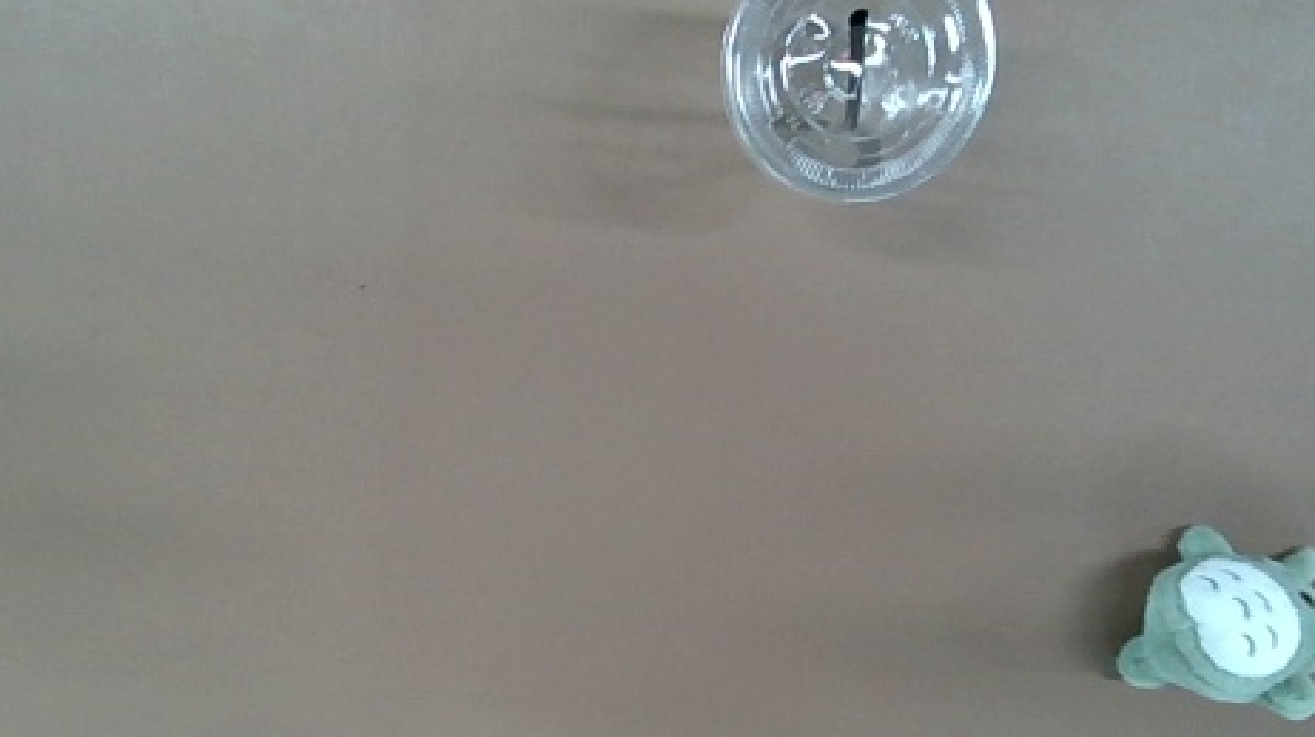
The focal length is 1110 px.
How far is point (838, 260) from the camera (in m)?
0.562
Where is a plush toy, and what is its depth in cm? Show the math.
Location: (1236, 627)
Endpoints: (1223, 702), (1254, 557)
Apparent size = sqrt((1254 - 1223)^2 + (702 - 557)^2) = 148 px
Real size: about 7.5 cm
Depth = focal length * real size / apparent size = 1110 * 7.5 / 148 = 56.2 cm
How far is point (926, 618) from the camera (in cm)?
61.8
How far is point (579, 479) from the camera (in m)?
0.604
